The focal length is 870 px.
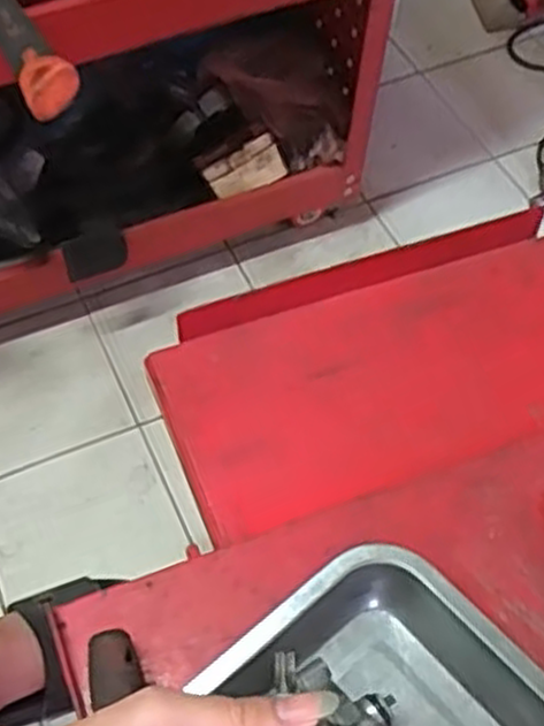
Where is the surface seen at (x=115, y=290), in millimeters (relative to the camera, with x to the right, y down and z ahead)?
(-199, -91, 1098)

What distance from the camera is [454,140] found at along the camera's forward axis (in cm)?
127.0

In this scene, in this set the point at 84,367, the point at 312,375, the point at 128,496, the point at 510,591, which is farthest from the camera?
the point at 84,367

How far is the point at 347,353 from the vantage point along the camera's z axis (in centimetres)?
66.2

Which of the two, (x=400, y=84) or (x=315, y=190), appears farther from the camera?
(x=400, y=84)

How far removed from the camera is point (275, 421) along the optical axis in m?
0.622

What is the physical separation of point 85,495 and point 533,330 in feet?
1.628

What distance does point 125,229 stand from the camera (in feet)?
3.336

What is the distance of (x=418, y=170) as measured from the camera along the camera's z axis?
1.228m

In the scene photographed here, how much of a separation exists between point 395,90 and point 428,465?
877 mm

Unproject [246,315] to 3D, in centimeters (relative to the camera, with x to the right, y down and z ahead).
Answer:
(-2.0, -3.6, 66.9)

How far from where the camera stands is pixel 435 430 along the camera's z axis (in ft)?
2.023

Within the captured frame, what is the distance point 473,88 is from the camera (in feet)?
4.358

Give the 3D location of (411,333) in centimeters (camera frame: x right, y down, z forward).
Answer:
(10.5, -2.2, 67.6)

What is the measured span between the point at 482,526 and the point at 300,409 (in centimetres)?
14.8

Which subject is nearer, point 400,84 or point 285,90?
point 285,90

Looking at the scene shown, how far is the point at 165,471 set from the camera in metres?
0.959

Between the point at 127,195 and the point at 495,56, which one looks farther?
the point at 495,56

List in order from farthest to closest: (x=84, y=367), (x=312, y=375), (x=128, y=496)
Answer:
(x=84, y=367), (x=128, y=496), (x=312, y=375)

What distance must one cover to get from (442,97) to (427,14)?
182mm

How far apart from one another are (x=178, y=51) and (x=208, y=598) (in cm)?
72.5

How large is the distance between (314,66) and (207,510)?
643 millimetres

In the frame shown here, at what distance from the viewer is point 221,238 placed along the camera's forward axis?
107.0 centimetres
